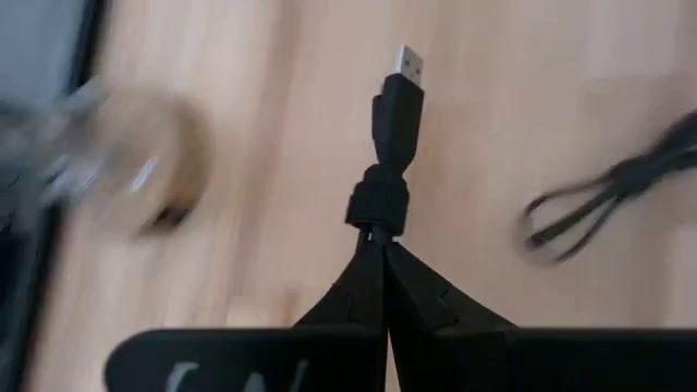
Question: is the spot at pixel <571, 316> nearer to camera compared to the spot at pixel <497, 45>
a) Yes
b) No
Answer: a

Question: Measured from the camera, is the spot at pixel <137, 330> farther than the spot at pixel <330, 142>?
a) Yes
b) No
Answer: a

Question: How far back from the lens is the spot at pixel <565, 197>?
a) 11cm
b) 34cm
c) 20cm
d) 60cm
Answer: c

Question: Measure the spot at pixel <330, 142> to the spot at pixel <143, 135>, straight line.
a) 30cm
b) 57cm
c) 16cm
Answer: c

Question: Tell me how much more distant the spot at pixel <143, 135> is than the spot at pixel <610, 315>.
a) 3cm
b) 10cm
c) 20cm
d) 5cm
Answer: b

